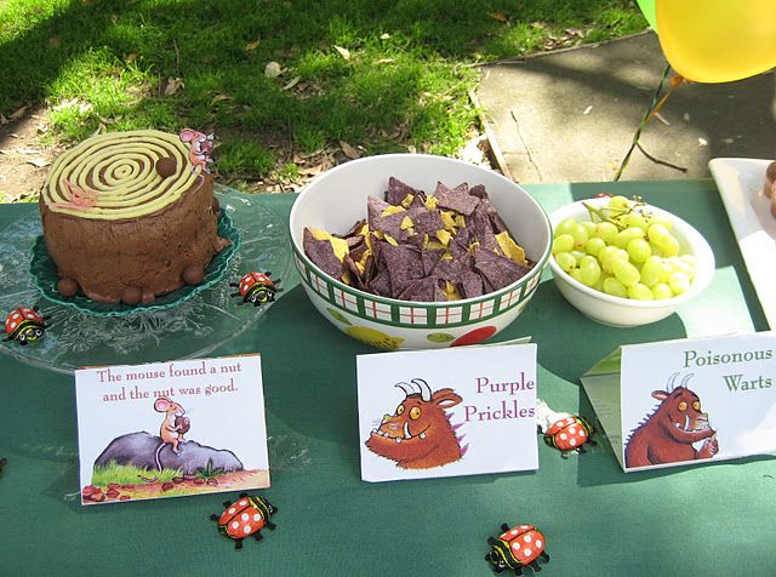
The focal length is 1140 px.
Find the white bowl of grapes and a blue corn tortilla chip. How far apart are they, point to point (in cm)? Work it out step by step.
White bowl of grapes: pixel (627, 260), depth ~ 110.9 cm
Blue corn tortilla chip: pixel (497, 268), depth ~ 106.1 cm
Difference across the image ~ 13.1 cm
Depth difference = 110.9 - 106.1 = 4.8 cm
Total distance = sqrt(difference across the image**2 + depth difference**2) = sqrt(13.1**2 + 4.8**2) = 14.0 cm
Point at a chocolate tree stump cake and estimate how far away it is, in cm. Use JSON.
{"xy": [130, 215], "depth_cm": 108.8}
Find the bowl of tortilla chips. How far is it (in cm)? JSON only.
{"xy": [418, 249], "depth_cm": 108.4}
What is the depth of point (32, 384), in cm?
109.0
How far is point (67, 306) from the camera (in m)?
1.13
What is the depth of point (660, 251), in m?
1.15
